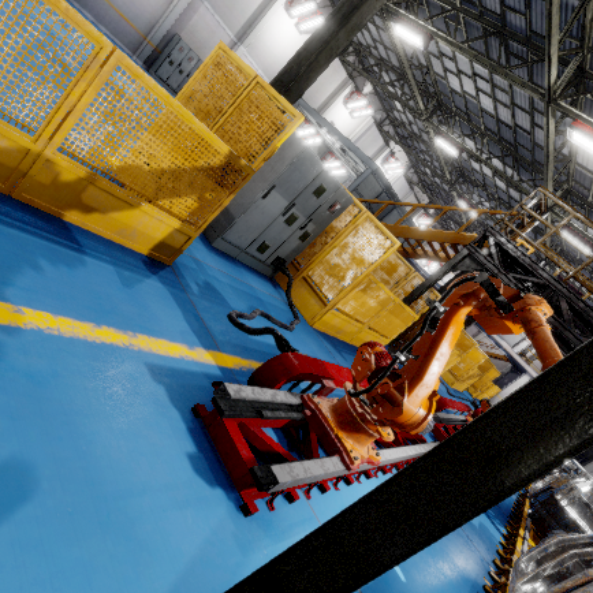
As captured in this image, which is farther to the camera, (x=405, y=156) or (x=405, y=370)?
(x=405, y=156)

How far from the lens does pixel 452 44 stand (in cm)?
1551

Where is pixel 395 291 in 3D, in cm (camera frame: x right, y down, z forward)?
(258, -9, 1224)

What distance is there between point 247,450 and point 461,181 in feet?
107

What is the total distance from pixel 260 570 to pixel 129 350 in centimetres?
222

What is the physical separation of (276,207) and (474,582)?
5926 mm

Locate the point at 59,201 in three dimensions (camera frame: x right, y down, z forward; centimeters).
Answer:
(-217, -86, 378)

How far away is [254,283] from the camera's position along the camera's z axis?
7680 millimetres

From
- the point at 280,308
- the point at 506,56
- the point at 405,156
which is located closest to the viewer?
the point at 280,308

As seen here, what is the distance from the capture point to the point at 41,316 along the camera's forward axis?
2.73 m

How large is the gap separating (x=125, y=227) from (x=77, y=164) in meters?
0.88

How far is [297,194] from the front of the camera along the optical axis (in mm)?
7541

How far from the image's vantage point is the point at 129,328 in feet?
11.4

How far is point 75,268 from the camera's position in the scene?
137 inches

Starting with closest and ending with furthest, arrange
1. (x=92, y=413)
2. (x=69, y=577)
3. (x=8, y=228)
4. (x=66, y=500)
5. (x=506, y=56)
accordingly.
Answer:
(x=69, y=577)
(x=66, y=500)
(x=92, y=413)
(x=8, y=228)
(x=506, y=56)

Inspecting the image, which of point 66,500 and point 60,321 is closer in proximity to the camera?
point 66,500

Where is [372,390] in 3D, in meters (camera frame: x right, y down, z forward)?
(0.63, 0.82, 3.86)

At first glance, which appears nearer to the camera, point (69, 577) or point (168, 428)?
point (69, 577)

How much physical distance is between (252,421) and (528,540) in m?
7.50

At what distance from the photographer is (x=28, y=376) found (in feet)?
7.50

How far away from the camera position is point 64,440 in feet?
7.16

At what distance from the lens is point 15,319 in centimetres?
252

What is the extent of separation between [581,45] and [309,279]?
1002cm
